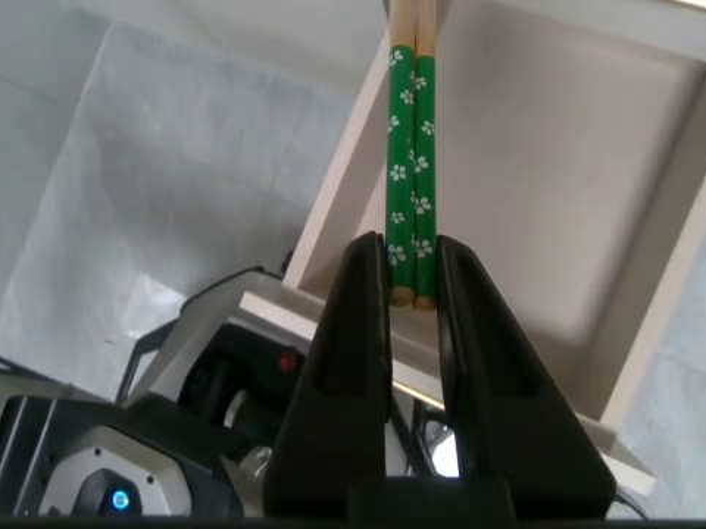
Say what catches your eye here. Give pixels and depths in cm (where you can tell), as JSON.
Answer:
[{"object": "chopsticks", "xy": [411, 177]}, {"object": "open drawer", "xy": [552, 221], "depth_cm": 58.4}]

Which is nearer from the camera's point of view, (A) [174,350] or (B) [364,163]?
(B) [364,163]

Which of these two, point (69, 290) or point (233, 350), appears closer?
point (233, 350)

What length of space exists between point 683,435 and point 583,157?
59.2 cm

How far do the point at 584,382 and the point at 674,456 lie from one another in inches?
19.45

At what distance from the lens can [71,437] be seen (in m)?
0.47

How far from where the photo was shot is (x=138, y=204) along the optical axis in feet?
3.76

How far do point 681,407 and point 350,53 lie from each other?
32.38 inches

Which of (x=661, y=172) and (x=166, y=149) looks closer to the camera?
(x=661, y=172)

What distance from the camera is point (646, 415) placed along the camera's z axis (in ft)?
2.79

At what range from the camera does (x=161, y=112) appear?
3.713ft

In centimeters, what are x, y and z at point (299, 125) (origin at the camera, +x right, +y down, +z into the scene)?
(-11.5, -29.8, 104.4)

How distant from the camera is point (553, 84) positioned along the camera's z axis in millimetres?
574

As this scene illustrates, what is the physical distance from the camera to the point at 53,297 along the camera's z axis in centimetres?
121.8

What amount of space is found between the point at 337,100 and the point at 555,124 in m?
0.55

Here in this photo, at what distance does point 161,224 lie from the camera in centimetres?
112.9

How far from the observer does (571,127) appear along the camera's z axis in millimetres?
578

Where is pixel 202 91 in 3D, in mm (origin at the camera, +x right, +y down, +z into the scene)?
(-340, -390, 1105)
